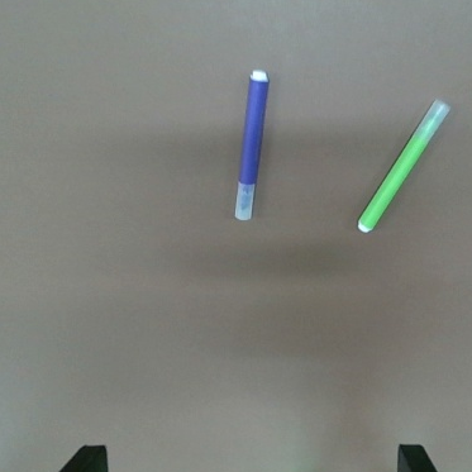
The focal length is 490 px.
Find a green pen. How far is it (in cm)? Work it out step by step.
Pixel: (434, 117)
Edge pixels: (361, 231), (443, 103)
Apparent size = √((443 − 361)² + (231 − 103)²) = 152 px
Real size ≈ 13.2 cm
Depth = focal length × real size / apparent size = 490 × 13.2 / 152 = 42.6 cm
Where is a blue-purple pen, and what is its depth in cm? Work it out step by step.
Pixel: (260, 82)
Edge pixels: (242, 219), (260, 70)
Apparent size = √((260 − 242)² + (219 − 70)²) = 150 px
Real size ≈ 13.5 cm
Depth = focal length × real size / apparent size = 490 × 13.5 / 150 = 44.1 cm
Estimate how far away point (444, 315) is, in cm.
51.5
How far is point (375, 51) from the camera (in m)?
0.405
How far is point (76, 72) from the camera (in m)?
0.419
